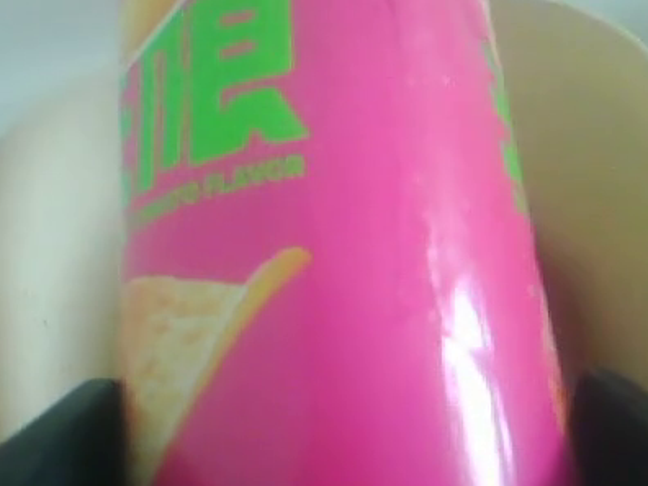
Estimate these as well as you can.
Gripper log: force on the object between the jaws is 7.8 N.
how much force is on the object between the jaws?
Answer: The force on it is 7.8 N.
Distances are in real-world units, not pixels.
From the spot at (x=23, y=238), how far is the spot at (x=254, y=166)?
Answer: 13.9 cm
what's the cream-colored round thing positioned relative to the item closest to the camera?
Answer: behind it
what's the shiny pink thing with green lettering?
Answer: a tube of chips
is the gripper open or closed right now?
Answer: open, around an object
